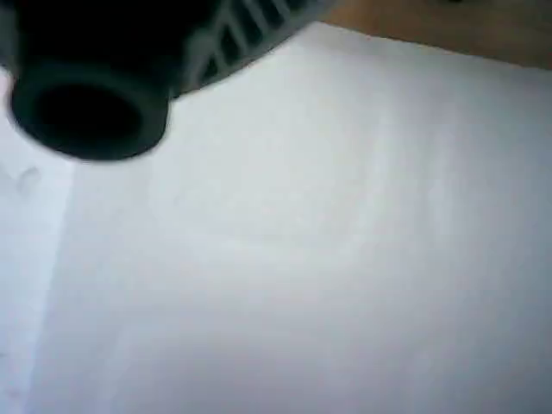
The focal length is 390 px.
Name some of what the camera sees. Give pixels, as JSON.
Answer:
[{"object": "black sleeve", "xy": [87, 113]}]

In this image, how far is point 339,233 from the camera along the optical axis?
229 millimetres

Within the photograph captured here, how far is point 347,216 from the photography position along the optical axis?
0.228 metres

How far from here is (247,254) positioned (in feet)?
0.744

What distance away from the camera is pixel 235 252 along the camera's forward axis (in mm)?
226

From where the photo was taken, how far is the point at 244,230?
0.734ft

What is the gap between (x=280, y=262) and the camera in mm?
229

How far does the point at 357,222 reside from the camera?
0.750ft

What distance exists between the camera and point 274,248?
0.227 meters
